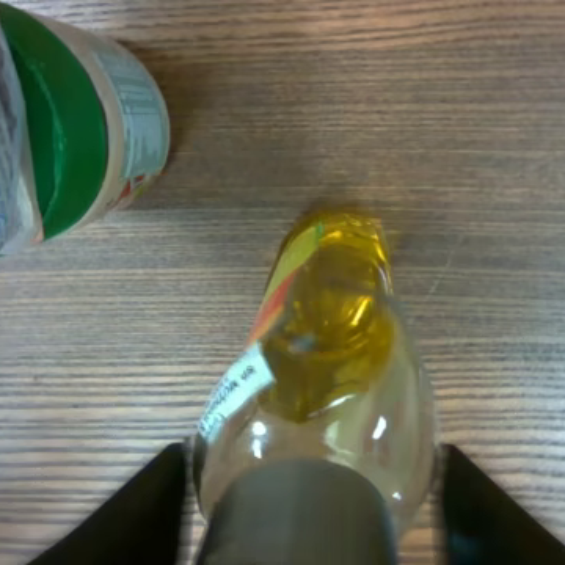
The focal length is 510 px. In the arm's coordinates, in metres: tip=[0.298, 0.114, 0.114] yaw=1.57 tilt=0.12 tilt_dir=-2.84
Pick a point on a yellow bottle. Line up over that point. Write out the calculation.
Yellow bottle: at (320, 399)
Where the gripper would land: (325, 271)
Error right in the picture ≈ 0.001 m
Error up in the picture ≈ 0.012 m (as if seen from straight overhead; perspective puts the point's pixel below the landing spot)
Picture right, in the arm's axes = (cos(yaw), sin(yaw)) = (cos(1.57), sin(1.57)) = (0.001, 1.000)
Picture up, in the arm's axes = (-sin(yaw), cos(yaw)) = (-1.000, 0.001)
Move = error right × picture right + error up × picture up = 0.001 × (0.001, 1.000) + 0.012 × (-1.000, 0.001) = (-0.012, 0.001) m
New position = tip + move = (0.298, 0.114) + (-0.012, 0.001) = (0.286, 0.115) m
Length of the move = √((-0.012)² + 0.001²) = 0.012 m
Already lined up (within 0.02 m)? 0.012 < 0.02, so yes
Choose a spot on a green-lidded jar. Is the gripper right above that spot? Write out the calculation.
Green-lidded jar: at (96, 116)
Where the gripper would land: (325, 271)
Error right in the picture ≈ -0.062 m
Error up in the picture ≈ 0.062 m
Picture right, in the arm's axes = (cos(yaw), sin(yaw)) = (cos(1.57), sin(1.57)) = (0.001, 1.000)
Picture up, in the arm's axes = (-sin(yaw), cos(yaw)) = (-1.000, 0.001)
Move = error right × picture right + error up × picture up = -0.062 × (0.001, 1.000) + 0.062 × (-1.000, 0.001) = (-0.062, -0.062) m
New position = tip + move = (0.298, 0.114) + (-0.062, -0.062) = (0.236, 0.052) m
Length of the move = √((-0.062)² + (-0.062)²) = 0.088 m
Lined up (within 0.02 m)? 0.088 ≥ 0.02, so no
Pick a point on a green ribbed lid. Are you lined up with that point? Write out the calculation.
Green ribbed lid: at (65, 116)
Where the gripper would land: (325, 271)
Error right in the picture ≈ -0.063 m
Error up in the picture ≈ 0.062 m
Picture right, in the arm's axes = (cos(yaw), sin(yaw)) = (cos(1.57), sin(1.57)) = (0.001, 1.000)
Picture up, in the arm's axes = (-sin(yaw), cos(yaw)) = (-1.000, 0.001)
Move = error right × picture right + error up × picture up = -0.063 × (0.001, 1.000) + 0.062 × (-1.000, 0.001) = (-0.062, -0.063) m
New position = tip + move = (0.298, 0.114) + (-0.062, -0.063) = (0.236, 0.051) m
Length of the move = √((-0.062)² + (-0.063)²) = 0.088 m
Lined up (within 0.02 m)? 0.088 ≥ 0.02, so no
